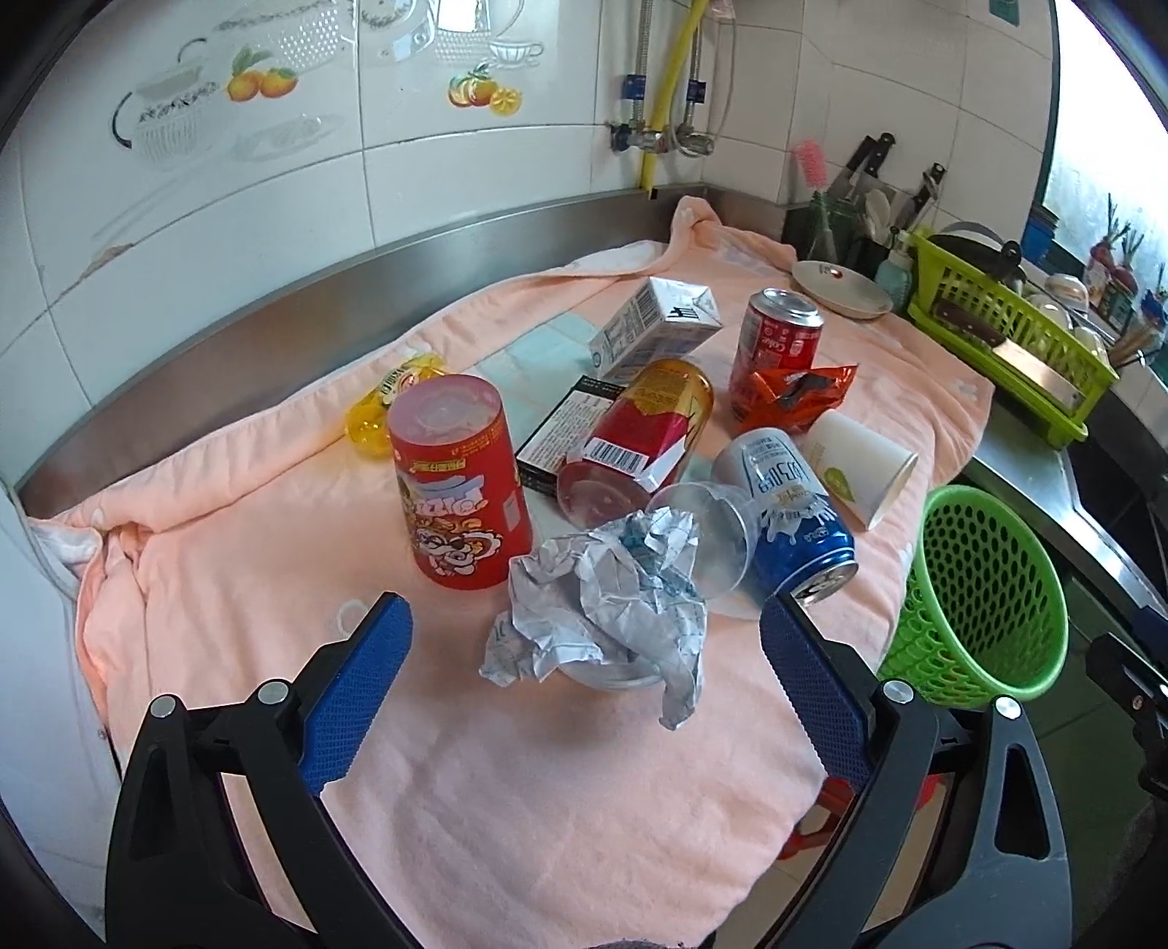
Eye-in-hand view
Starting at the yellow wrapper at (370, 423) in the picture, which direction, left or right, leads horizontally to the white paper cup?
Right.

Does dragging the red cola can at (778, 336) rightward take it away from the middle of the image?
Yes.

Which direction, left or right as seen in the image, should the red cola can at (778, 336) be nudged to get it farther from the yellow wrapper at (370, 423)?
Right.

